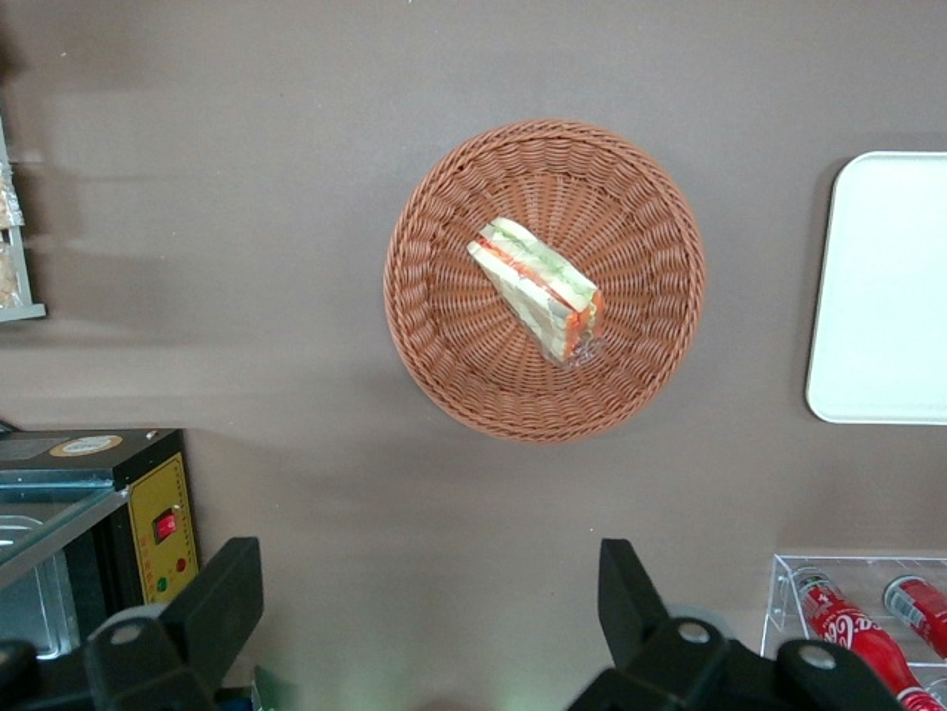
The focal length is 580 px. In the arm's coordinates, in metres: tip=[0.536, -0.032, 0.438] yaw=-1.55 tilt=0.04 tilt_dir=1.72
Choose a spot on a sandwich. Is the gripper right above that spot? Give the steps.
Sandwich: at (534, 289)
Spot straight below the gripper: (481, 343)
Offset right in the picture ≈ 0.047 m
Offset up in the picture ≈ 0.058 m
Picture right, in the arm's axes = (cos(yaw), sin(yaw)) = (cos(-1.55), sin(-1.55)) = (0.021, -1.000)
Picture up, in the arm's axes = (-sin(yaw), cos(yaw)) = (1.000, 0.021)
Move = offset right * picture right + offset up * picture up = 0.047 * (0.021, -1.000) + 0.058 * (1.000, 0.021) = (0.059, -0.046) m
Goal = tip + move = (0.536, -0.032) + (0.059, -0.046) = (0.595, -0.078) m
Distance to move = sqrt(0.059^2 + (-0.046)^2) = 0.075 m
Lined up (within 0.02 m)? 0.075 >= 0.02, so no
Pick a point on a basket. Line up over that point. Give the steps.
Basket: at (444, 356)
Spot straight below the gripper: (481, 343)
Offset right in the picture ≈ -0.036 m
Offset up in the picture ≈ -0.011 m
Picture right, in the arm's axes = (cos(yaw), sin(yaw)) = (cos(-1.55), sin(-1.55)) = (0.021, -1.000)
Picture up, in the arm's axes = (-sin(yaw), cos(yaw)) = (1.000, 0.021)
Move = offset right * picture right + offset up * picture up = -0.036 * (0.021, -1.000) + (-0.011) * (1.000, 0.021) = (-0.012, 0.036) m
Goal = tip + move = (0.536, -0.032) + (-0.012, 0.036) = (0.524, 0.004) m
Distance to move = sqrt((-0.012)^2 + 0.036^2) = 0.038 m
Lined up before moving (within 0.02 m)? 0.038 >= 0.02, so no
